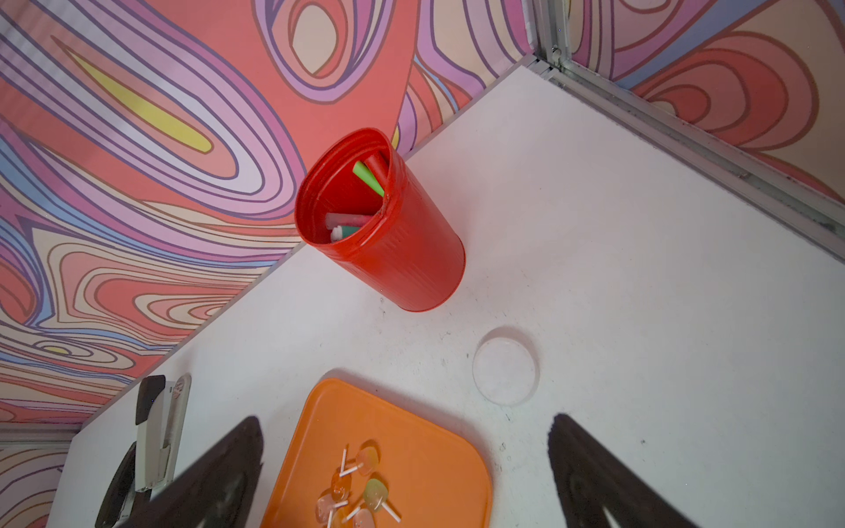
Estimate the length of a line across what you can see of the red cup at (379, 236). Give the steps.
Real span ≈ 18.1 cm
Endpoints: (321, 156), (432, 308)
Apparent span = √((432 − 321)² + (308 − 156)²) = 188 px
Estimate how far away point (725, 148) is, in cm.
29.3
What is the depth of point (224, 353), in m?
0.50
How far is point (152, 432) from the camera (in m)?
0.44
